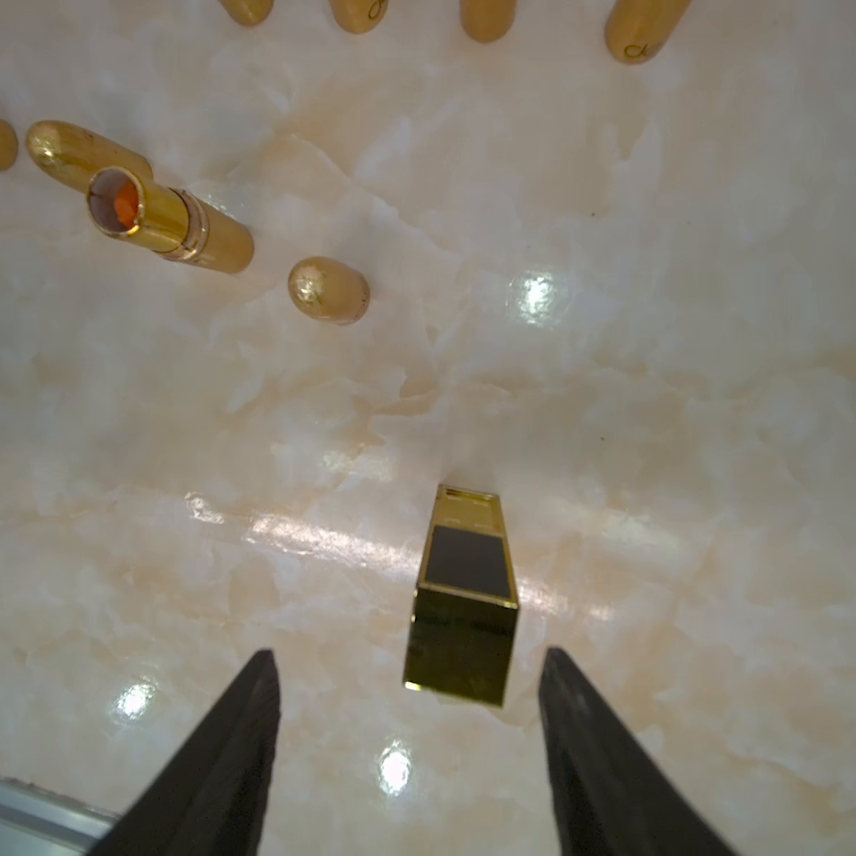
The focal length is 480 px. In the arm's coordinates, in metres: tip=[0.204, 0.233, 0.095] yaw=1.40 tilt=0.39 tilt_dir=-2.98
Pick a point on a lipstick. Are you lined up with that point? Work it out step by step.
Lipstick: at (460, 601)
Spot straight below the gripper: (417, 654)
Offset right in the picture ≈ 0.009 m
Offset up in the picture ≈ 0.013 m
Picture right, in the arm's axes = (cos(yaw), sin(yaw)) = (cos(1.40), sin(1.40)) = (0.170, 0.985)
Picture up, in the arm's axes = (-sin(yaw), cos(yaw)) = (-0.985, 0.170)
Move = offset right × picture right + offset up × picture up = 0.009 × (0.170, 0.985) + 0.013 × (-0.985, 0.170) = (-0.011, 0.011) m
Target = tip + move = (0.204, 0.233) + (-0.011, 0.011) = (0.193, 0.244) m
Length of the move = √((-0.011)² + 0.011²) = 0.016 m
Lined up (within 0.02 m)? 0.016 < 0.02, so yes
